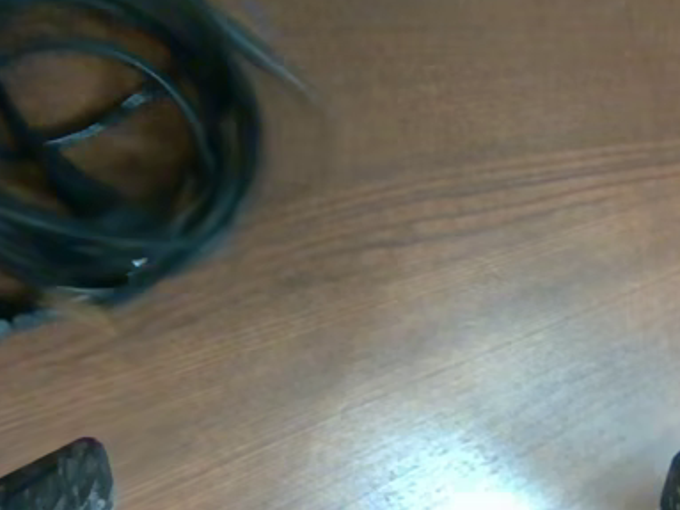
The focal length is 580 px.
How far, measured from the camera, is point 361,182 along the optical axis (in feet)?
0.96

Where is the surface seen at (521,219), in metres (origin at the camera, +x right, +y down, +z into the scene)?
(0.110, -0.022, 0.342)

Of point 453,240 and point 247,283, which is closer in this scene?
point 247,283

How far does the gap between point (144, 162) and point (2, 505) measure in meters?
0.19

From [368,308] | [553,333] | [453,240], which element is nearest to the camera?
[368,308]

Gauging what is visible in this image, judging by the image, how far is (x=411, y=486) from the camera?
296mm

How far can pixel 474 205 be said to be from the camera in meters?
0.33

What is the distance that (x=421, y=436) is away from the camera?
0.30m

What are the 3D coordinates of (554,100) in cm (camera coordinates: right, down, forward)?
(13.8, -9.9, 36.1)

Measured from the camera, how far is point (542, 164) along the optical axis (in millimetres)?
353

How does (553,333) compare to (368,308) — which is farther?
(553,333)

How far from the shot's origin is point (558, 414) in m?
0.35

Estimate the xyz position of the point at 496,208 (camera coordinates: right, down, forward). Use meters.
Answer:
(0.092, -0.027, 0.333)

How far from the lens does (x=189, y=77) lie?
0.845 ft

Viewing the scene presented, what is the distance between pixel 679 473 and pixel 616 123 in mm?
356

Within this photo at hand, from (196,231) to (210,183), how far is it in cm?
2.2

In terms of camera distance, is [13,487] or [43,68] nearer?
[13,487]

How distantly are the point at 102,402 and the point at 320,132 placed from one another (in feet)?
0.50

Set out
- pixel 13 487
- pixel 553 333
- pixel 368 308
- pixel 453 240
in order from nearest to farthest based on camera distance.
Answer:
pixel 13 487 < pixel 368 308 < pixel 453 240 < pixel 553 333

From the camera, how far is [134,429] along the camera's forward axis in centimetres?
23.9

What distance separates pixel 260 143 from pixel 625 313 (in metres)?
0.28

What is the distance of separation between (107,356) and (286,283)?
81 millimetres

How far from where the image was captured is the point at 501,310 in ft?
1.09
